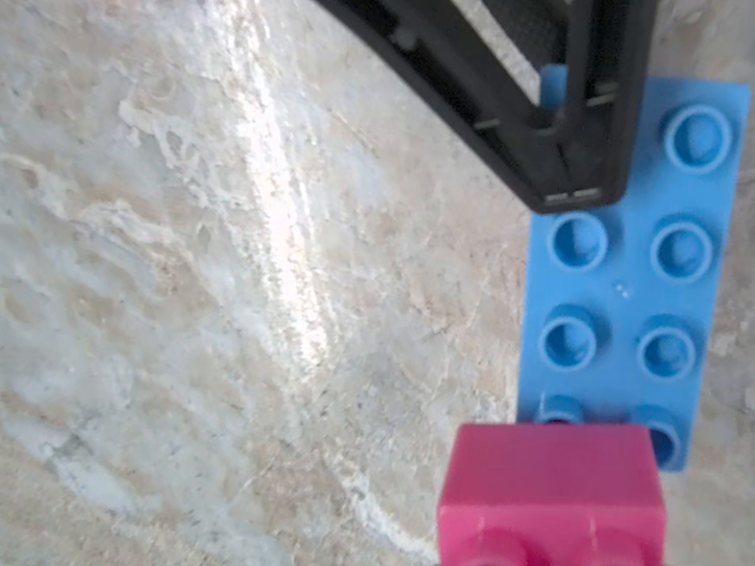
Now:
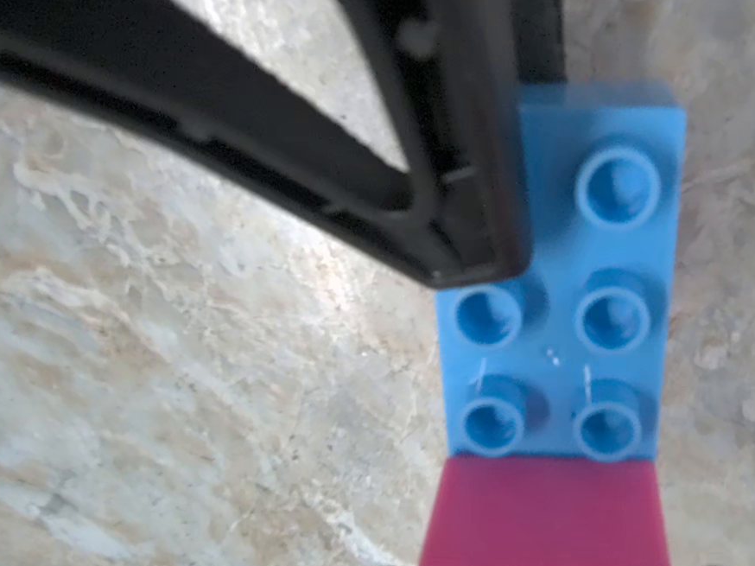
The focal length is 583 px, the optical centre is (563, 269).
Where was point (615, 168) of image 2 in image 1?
[695, 124]
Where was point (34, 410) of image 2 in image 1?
[76, 343]
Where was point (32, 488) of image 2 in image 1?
[51, 427]
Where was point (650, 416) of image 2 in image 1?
[699, 352]
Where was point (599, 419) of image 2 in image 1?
[655, 350]
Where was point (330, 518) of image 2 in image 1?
[345, 481]
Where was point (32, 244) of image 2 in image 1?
[117, 178]
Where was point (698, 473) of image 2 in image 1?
[700, 458]
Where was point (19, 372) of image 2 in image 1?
[71, 303]
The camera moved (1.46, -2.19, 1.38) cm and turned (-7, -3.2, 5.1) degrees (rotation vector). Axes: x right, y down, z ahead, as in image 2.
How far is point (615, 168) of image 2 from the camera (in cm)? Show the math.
In image 1: (695, 124)
Lens distortion: small, but non-square pixels can throw off triangulation
Depth: about 6.8 cm
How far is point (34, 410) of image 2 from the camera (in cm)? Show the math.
In image 1: (76, 343)
Lens distortion: small, but non-square pixels can throw off triangulation
Depth: about 13.8 cm
